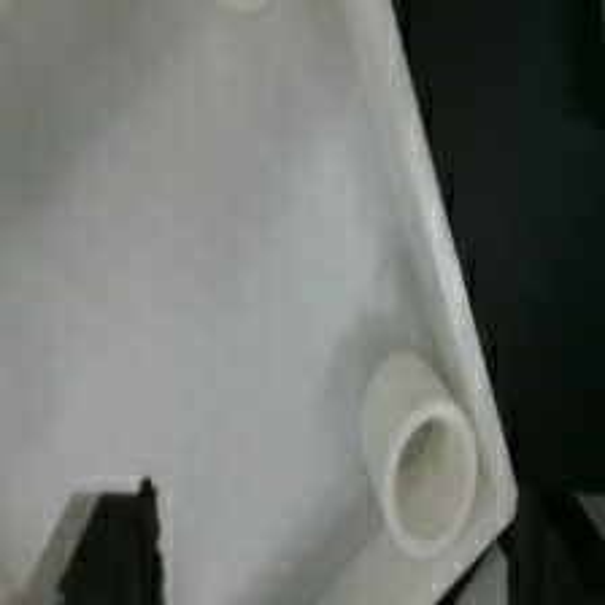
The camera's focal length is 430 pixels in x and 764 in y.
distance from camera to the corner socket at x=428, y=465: 16.7 cm.
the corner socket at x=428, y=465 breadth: 3.8 cm.
